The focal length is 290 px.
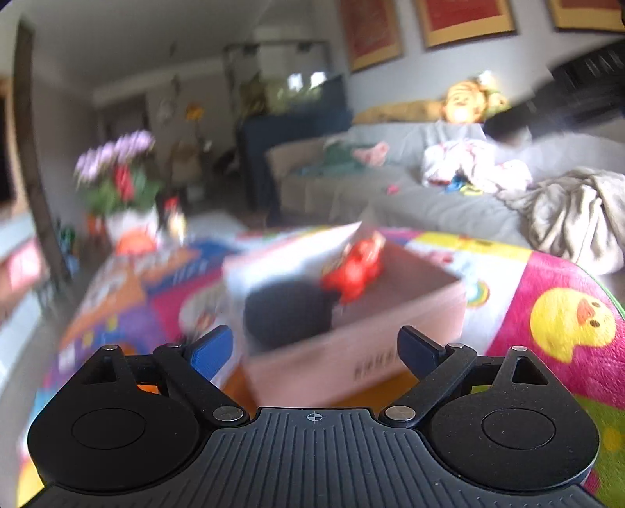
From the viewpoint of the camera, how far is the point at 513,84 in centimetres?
100.7

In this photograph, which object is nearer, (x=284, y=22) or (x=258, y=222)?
(x=258, y=222)

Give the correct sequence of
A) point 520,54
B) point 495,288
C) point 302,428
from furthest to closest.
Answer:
point 520,54
point 495,288
point 302,428

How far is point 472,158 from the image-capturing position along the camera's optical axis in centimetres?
99.7

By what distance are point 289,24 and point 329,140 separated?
226.4 centimetres

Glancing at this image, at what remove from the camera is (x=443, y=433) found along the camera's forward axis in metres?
0.052

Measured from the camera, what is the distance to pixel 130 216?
3.421 feet

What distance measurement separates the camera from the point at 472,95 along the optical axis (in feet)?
3.968

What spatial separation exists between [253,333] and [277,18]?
3.863 m

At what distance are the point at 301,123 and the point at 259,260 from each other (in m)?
2.107

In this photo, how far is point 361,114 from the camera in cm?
199.0

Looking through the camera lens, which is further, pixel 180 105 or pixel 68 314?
pixel 180 105

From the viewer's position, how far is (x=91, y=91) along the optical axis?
357.0 cm

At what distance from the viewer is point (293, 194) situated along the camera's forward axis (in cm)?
184.3

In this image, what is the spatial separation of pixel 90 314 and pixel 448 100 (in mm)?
1777

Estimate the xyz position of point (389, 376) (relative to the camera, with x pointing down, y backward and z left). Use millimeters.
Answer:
(101, -231, -65)

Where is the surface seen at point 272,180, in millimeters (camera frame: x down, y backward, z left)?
(-598, -2198, 313)

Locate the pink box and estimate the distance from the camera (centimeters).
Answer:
[351, 363], 20.7 centimeters

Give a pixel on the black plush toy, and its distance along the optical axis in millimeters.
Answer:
(287, 312), 254 millimeters
